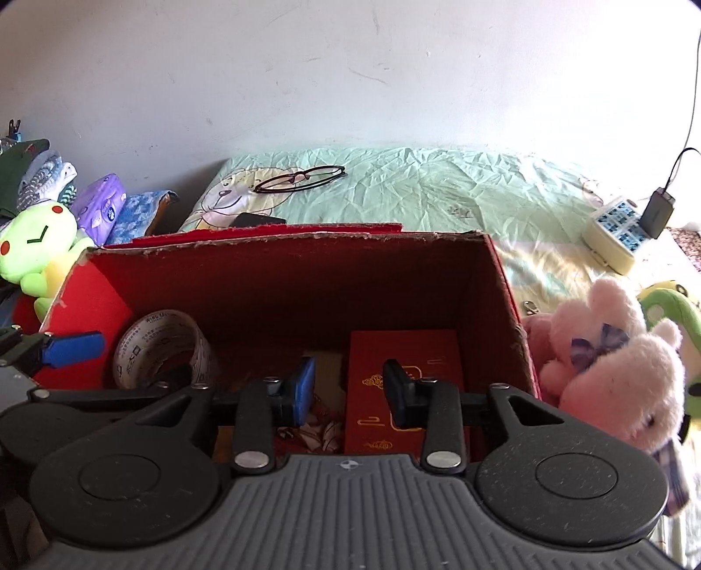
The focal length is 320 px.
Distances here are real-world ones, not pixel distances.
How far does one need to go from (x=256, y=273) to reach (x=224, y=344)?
10.6 cm

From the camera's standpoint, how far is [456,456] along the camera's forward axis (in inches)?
2.25

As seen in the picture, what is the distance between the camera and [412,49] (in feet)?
1.311

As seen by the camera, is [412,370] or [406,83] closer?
[412,370]

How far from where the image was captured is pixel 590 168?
49.1cm

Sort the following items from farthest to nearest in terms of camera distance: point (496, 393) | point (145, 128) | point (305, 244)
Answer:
point (145, 128)
point (305, 244)
point (496, 393)

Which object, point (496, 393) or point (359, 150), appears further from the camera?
point (359, 150)

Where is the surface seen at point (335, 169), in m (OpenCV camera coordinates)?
(-0.023, -0.174, 0.478)

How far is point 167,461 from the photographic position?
50mm

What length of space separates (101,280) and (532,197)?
54.1cm

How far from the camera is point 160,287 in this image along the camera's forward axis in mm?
222

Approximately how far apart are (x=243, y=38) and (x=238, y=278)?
1.401ft

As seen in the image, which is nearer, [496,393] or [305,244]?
[496,393]

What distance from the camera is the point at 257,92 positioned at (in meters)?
0.458

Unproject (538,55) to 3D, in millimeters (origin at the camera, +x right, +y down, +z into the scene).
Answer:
(308, -375, 370)

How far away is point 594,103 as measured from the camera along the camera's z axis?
0.408 meters

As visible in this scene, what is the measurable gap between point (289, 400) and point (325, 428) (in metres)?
0.126

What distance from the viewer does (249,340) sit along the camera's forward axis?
26.9 centimetres

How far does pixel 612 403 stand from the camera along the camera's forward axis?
114mm

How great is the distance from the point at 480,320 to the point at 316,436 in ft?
0.412

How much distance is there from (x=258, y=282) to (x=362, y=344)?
8.5 centimetres

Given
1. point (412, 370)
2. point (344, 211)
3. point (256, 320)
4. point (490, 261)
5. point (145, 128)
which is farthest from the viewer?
point (145, 128)

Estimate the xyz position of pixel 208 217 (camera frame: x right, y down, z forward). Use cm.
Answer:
(-19.6, -9.1, 41.6)
